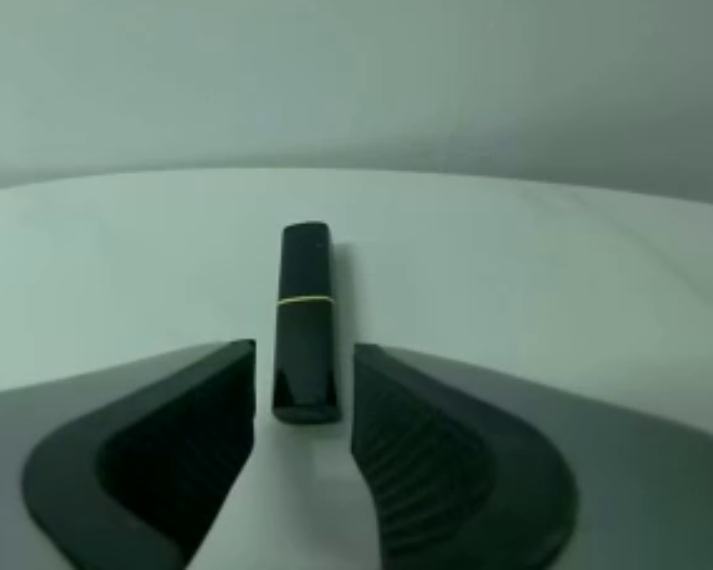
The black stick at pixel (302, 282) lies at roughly 13.7 centimeters from the camera.
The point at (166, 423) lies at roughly 7.4 centimeters from the camera.
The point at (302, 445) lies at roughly 12.8 centimeters from the camera.
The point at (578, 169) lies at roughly 20.8 centimeters from the camera.
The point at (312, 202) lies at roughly 19.0 centimeters from the camera.
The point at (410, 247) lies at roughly 16.9 centimeters from the camera.
